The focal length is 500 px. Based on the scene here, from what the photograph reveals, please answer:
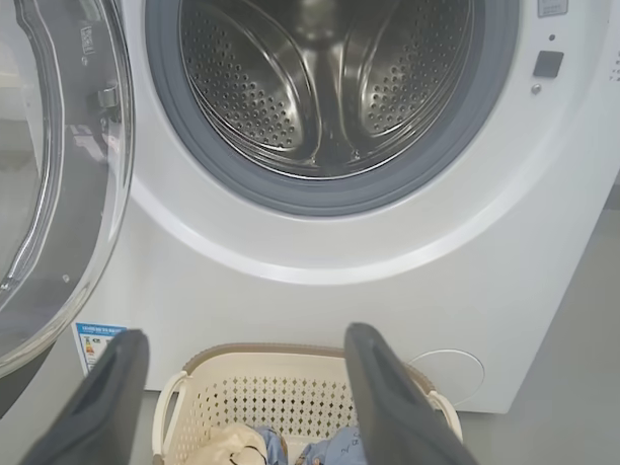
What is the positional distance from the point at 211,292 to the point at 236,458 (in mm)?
180

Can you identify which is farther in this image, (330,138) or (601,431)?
(601,431)

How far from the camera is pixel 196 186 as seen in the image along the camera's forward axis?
0.517 m

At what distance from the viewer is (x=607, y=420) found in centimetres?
70.5

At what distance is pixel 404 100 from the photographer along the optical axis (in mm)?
508

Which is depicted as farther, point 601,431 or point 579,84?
point 601,431

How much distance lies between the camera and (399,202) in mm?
538

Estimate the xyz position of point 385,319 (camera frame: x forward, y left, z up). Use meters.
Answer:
(0.589, -0.086, -0.102)

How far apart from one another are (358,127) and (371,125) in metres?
0.013

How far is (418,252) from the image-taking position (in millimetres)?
557

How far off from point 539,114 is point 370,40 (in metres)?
0.173

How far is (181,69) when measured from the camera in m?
0.463

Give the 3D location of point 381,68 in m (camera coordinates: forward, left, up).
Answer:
(0.501, -0.068, 0.159)

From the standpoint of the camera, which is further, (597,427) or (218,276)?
(597,427)

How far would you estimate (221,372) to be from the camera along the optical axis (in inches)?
22.87

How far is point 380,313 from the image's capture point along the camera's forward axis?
23.03 inches

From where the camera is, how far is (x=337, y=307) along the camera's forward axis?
581 millimetres

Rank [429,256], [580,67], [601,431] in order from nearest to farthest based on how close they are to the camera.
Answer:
[580,67]
[429,256]
[601,431]

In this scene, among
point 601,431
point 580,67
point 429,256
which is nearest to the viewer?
point 580,67

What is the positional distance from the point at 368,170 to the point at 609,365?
0.557 m

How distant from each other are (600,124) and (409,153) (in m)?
0.169

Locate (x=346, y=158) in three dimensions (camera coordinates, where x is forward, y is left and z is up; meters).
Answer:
(0.536, -0.038, 0.077)

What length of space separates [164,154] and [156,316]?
0.203 metres
